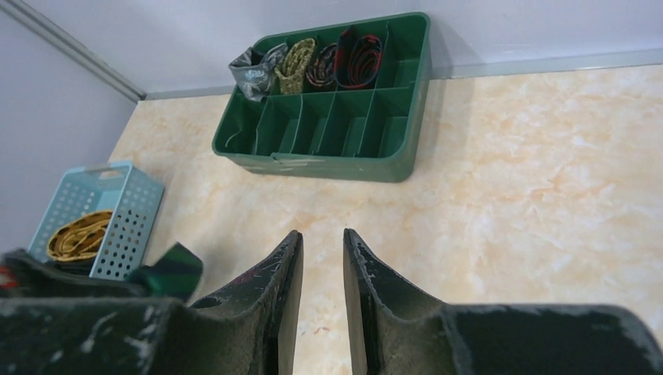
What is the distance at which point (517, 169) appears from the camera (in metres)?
0.41

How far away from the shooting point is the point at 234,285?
0.283 feet

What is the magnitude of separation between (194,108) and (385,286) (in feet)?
2.42

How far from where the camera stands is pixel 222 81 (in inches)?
28.91

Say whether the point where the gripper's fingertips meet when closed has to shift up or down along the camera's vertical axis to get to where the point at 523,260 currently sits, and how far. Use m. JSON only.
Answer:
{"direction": "down", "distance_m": 0.057}

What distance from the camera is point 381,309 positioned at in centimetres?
6.6

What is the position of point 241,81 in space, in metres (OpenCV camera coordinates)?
(-0.142, -0.171, 0.534)

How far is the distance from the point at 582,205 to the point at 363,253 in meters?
0.36

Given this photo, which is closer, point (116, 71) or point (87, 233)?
point (87, 233)

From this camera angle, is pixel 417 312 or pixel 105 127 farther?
pixel 105 127

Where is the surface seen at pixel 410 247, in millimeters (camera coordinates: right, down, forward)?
(97, 72, 421)

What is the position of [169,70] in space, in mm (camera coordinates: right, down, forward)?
(-361, -264, 745)

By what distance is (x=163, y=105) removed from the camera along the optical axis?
2.561 feet

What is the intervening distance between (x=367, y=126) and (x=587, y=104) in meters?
0.27

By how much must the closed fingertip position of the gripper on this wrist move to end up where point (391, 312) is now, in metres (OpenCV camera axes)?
(0.015, 0.003, -0.085)

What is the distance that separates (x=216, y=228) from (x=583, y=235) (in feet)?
1.65

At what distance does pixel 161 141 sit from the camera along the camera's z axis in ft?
2.38

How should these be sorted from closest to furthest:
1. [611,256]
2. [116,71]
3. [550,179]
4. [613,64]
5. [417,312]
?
[417,312] → [611,256] → [550,179] → [613,64] → [116,71]

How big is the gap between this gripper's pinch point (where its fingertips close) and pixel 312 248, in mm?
334

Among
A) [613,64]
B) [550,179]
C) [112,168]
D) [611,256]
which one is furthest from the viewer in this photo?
[112,168]

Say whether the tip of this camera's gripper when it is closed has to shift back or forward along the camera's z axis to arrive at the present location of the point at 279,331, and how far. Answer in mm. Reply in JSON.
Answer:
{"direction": "back", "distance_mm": 64}

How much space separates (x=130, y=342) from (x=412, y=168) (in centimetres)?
44.4

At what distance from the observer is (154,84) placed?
815 mm

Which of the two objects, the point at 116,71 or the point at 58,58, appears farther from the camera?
the point at 116,71

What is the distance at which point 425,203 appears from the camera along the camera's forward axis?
437mm

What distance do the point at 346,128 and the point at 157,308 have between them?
50.1 centimetres

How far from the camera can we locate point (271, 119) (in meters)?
0.55
